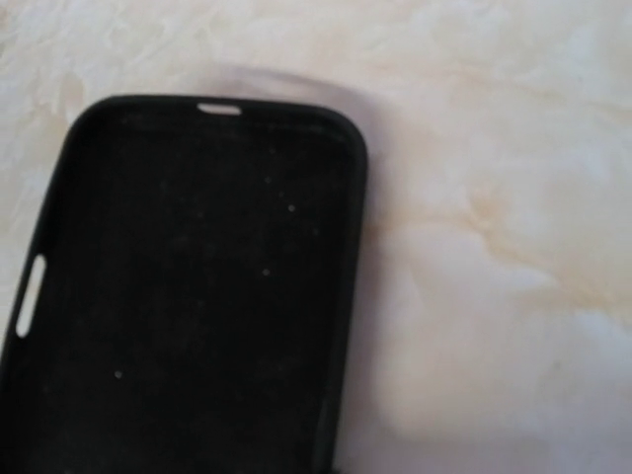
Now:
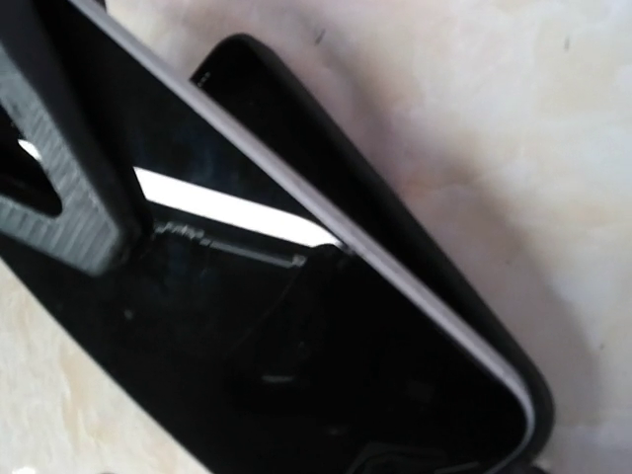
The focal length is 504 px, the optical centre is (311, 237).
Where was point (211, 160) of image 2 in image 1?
moved
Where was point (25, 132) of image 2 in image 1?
out of view
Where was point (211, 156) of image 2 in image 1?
moved
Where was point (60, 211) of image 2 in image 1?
out of view
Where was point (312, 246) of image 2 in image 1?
out of view
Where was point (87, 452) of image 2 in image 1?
out of view
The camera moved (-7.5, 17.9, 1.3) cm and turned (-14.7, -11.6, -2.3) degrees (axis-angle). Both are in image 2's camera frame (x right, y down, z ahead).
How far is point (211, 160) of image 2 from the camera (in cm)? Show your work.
In image 1: it moved, so can't triangulate
Estimated depth ~ 9.3 cm
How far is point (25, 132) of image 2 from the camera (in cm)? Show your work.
In image 1: out of view, so can't triangulate
Estimated depth ~ 9.4 cm
